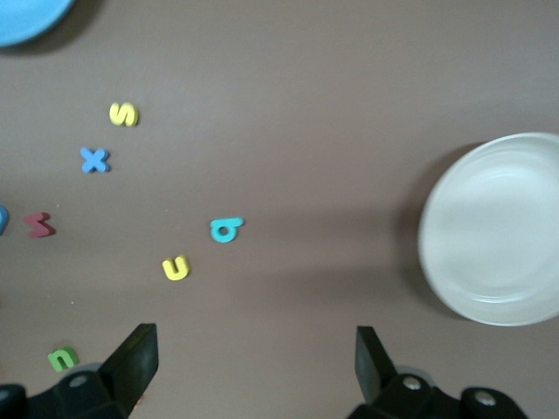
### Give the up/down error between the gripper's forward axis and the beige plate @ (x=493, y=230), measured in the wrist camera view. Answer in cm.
up 1.7 centimetres

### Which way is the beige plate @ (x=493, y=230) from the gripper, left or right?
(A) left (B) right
(B)

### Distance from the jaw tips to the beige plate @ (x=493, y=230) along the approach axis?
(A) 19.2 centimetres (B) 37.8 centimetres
(A)

